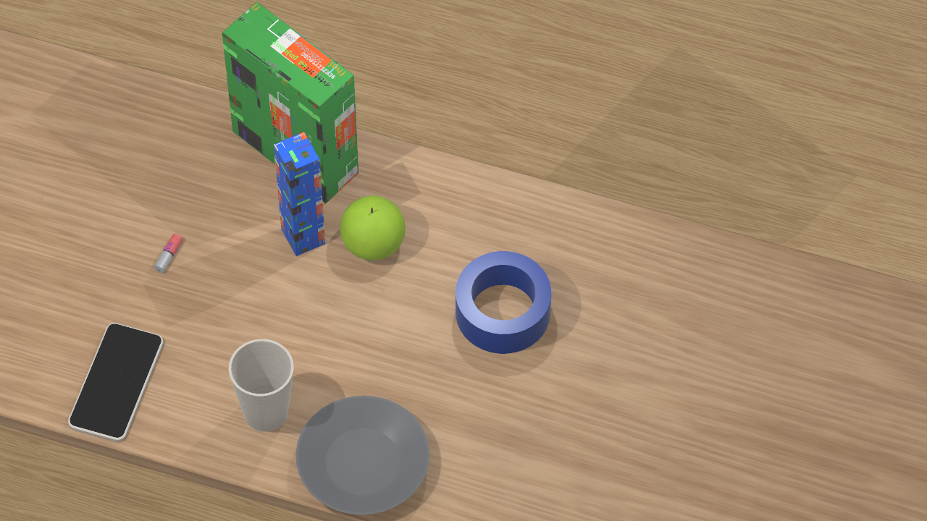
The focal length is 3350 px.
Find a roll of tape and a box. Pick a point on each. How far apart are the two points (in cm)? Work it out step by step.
Roll of tape: pixel (502, 274), depth: about 402.3 cm
Box: pixel (290, 95), depth: about 394.8 cm
Offset in the image plane: about 32.8 cm
Depth offset = 402.3 - 394.8 = 7.5 cm
Straight-line distance = sqrt(offset in the image plane^2 + depth offset^2) = sqrt(32.8^2 + 7.5^2) = 33.6 cm
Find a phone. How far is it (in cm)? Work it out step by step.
Position in the image: (116, 382)
Edge pixels: (88, 371), (143, 393)
Apparent size = sqrt((143 - 88)^2 + (393 - 371)^2) = 59 px
Physical size: about 7.1 cm
Distance = focal length * physical size / apparent size = 3350 * 7.1 / 59 = 403.1 cm
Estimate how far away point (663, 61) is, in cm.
530.0
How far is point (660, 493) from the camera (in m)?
3.902
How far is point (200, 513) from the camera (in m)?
4.898
